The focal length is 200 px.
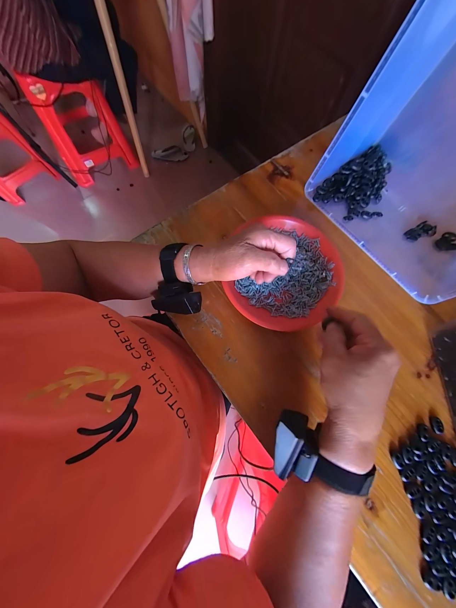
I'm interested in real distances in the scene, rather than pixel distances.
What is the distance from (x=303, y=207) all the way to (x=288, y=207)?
0.098 feet

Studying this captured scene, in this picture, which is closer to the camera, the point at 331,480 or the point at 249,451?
the point at 331,480

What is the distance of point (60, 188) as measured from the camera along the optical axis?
1270 millimetres

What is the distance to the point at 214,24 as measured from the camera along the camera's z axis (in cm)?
82.2

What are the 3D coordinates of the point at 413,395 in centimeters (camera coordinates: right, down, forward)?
(28.1, 13.8, 31.0)

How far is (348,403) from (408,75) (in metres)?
0.435

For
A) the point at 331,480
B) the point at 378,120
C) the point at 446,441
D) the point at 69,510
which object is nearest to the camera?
the point at 69,510

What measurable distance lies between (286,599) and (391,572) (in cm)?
18.2

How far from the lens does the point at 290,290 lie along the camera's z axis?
33.9 cm

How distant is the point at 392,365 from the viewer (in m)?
0.193

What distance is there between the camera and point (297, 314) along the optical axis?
1.054ft

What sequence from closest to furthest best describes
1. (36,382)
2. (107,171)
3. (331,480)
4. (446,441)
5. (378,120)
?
(36,382) < (331,480) < (446,441) < (378,120) < (107,171)

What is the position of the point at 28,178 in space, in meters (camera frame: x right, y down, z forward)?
(-1.174, -0.738, 1.203)

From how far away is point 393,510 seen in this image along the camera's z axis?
27.3 centimetres

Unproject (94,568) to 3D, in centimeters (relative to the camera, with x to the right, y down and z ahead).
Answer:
(-7.5, 14.9, 11.5)

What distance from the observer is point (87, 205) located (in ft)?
4.500

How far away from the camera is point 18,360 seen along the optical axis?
15.7 cm

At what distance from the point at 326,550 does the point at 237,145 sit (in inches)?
70.93

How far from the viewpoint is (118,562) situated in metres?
0.121

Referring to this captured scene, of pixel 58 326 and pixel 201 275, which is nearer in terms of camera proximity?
pixel 58 326

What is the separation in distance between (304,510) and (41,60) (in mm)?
1527

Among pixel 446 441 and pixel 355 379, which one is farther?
pixel 446 441

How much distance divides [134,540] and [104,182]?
1600mm
